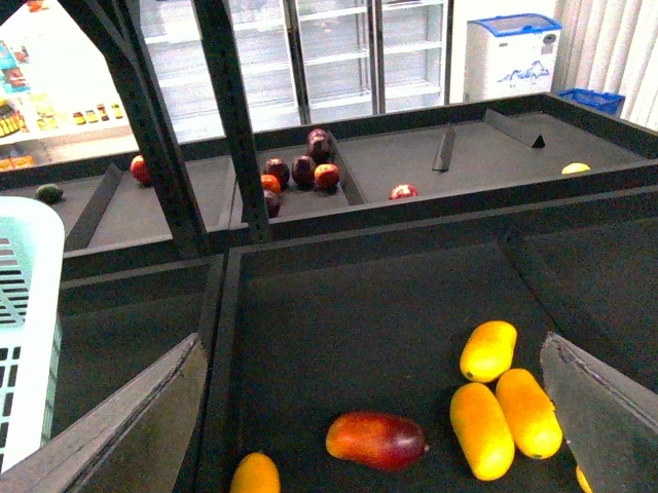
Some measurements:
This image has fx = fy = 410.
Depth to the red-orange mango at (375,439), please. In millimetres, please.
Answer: 493 mm
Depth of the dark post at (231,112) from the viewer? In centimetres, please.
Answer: 73 cm
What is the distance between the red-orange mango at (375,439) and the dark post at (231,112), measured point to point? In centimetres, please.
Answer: 58 cm
